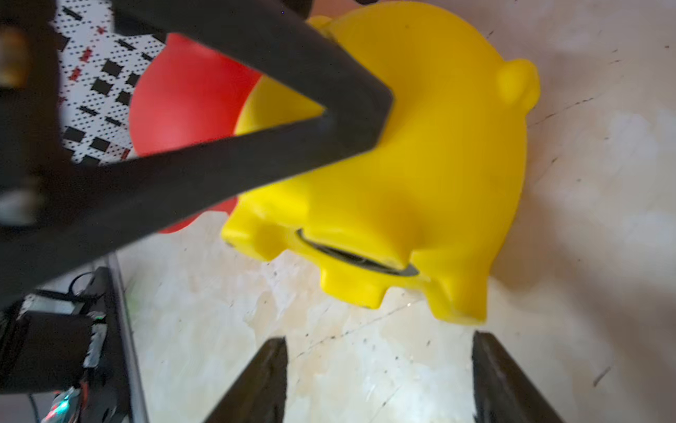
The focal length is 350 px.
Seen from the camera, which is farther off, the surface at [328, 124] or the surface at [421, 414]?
the surface at [421, 414]
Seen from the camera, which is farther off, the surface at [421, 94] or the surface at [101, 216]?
the surface at [421, 94]
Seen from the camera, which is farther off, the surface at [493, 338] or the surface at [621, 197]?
the surface at [621, 197]
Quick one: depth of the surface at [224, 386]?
9.9 inches
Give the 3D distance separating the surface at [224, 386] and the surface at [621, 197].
9.7 inches
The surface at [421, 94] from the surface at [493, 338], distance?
2.6 inches
